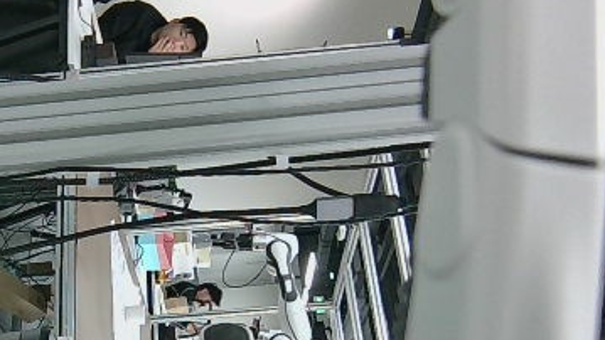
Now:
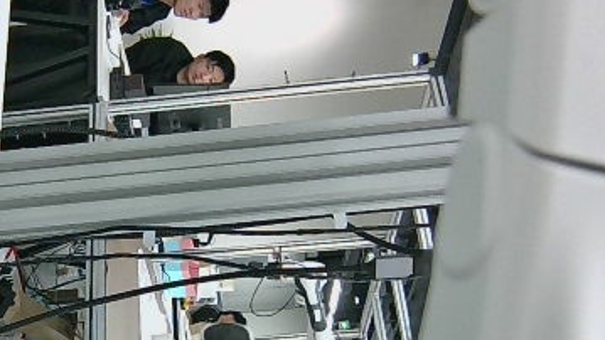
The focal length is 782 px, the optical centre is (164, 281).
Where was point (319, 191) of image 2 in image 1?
[265, 131]
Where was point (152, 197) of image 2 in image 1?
[100, 137]
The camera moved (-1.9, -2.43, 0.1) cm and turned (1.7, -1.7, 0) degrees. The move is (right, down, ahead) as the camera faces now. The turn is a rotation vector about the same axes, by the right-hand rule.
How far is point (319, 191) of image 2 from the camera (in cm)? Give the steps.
In image 1: (265, 131)
Lens distortion: small
With the camera's turn undone = (265, 131) rotated by (-1.7, 1.7, 0) degrees = (288, 154)
Disparity in y = 154 - 191 = -37 px
Pixels from centre = 154 - 281 = -127 px
Depth = (focal length * move down - pixels from centre * move ahead) / disparity = (782 * (-2.43) - (-127) * 0.1) / (-37) = (-1900.26 - (-12.7)) / (-37) = -1887.56 / (-37) = 51.0 cm
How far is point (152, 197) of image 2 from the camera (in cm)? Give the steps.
In image 1: (100, 137)
Lens distortion: small
With the camera's turn undone = (100, 137) rotated by (-1.7, 1.7, 0) degrees = (124, 161)
Disparity in y = 161 - 197 = -36 px
Pixels from centre = 161 - 281 = -120 px
Depth = (focal length * move down - pixels from centre * move ahead) / disparity = (782 * (-2.43) - (-120) * 0.1) / (-36) = (-1900.26 - (-12)) / (-36) = -1888.26 / (-36) = 52.5 cm
